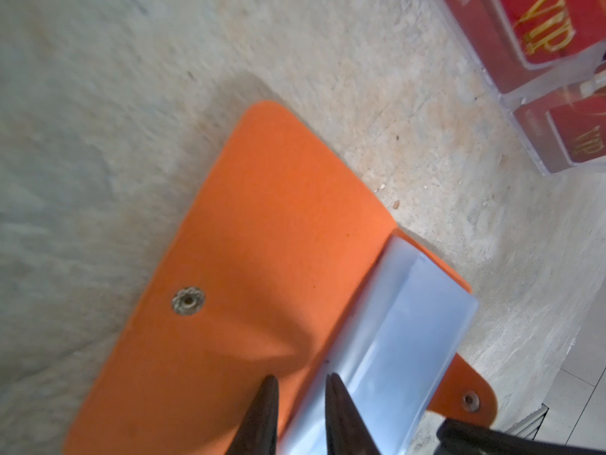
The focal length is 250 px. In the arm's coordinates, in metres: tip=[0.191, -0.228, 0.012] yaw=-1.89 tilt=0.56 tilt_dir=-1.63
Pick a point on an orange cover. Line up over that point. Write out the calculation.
Orange cover: at (287, 228)
Going straight down, the gripper lands at: (291, 379)
Offset right in the picture ≈ -0.001 m
Offset up in the picture ≈ 0.057 m
Picture right, in the arm's axes = (cos(yaw), sin(yaw)) = (cos(-1.89), sin(-1.89)) = (-0.314, -0.949)
Picture up, in the arm's axes = (-sin(yaw), cos(yaw)) = (0.949, -0.314)
Move = offset right × picture right + offset up × picture up = -0.001 × (-0.314, -0.949) + 0.057 × (0.949, -0.314) = (0.054, -0.017) m
New position = tip + move = (0.191, -0.228) + (0.054, -0.017) = (0.245, -0.245) m
Length of the move = √(0.054² + (-0.017)²) = 0.057 m
Lined up to begin with (within 0.02 m)? 0.057 ≥ 0.02, so no
